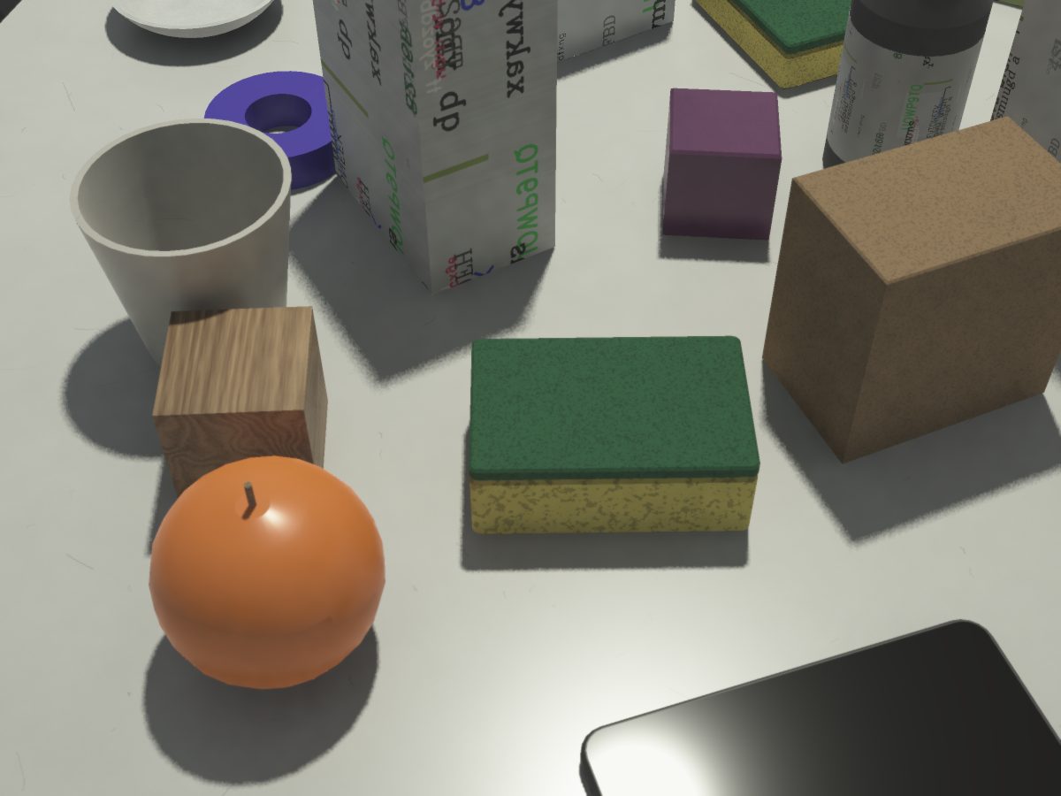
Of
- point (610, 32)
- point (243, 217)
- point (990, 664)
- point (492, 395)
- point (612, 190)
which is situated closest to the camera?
point (990, 664)

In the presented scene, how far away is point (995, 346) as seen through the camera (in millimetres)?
524

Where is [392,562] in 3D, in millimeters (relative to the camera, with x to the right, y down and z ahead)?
(-51, 60, 509)

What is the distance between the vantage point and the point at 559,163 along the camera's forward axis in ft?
2.193

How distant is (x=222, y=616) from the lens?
1.399ft

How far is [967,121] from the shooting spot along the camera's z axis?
27.14 inches

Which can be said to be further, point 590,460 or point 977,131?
point 977,131

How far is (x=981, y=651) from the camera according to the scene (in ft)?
1.550

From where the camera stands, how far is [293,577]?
428mm

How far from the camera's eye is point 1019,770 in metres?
0.442

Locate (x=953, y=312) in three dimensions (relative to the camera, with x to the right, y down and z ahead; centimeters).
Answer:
(15.2, -3.1, 49.7)

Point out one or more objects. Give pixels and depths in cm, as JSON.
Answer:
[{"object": "sponge", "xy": [611, 435], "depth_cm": 49.9}, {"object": "cube", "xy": [721, 164], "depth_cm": 59.9}]

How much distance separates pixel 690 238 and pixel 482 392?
163mm

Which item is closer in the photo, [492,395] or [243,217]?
[492,395]

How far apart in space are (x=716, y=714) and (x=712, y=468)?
0.086 metres

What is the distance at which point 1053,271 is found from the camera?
50.4 centimetres

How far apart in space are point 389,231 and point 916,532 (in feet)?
0.868

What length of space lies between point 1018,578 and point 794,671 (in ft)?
0.323
